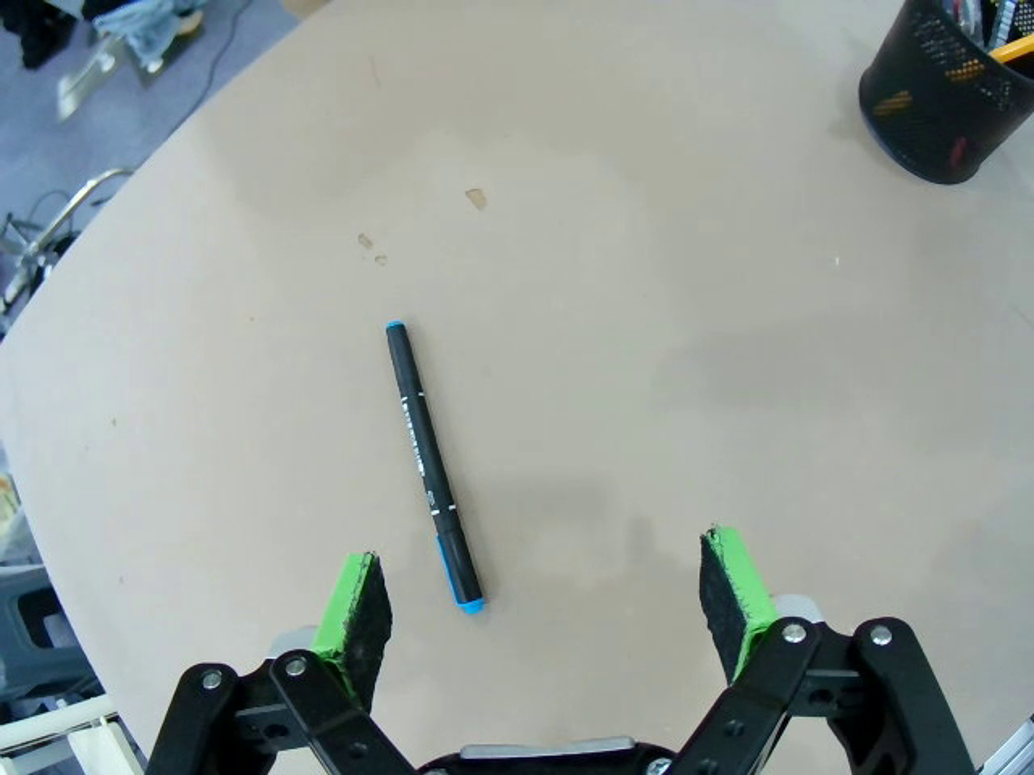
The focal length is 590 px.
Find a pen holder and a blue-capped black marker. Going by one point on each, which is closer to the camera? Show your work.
Pen holder: at (942, 104), depth ≈ 17.9 cm
Blue-capped black marker: at (454, 548), depth ≈ 23.9 cm
Comparison: 17.9 < 23.9
Closer: pen holder
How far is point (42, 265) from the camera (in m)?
1.17
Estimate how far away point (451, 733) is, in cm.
23.8
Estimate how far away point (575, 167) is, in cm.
25.7
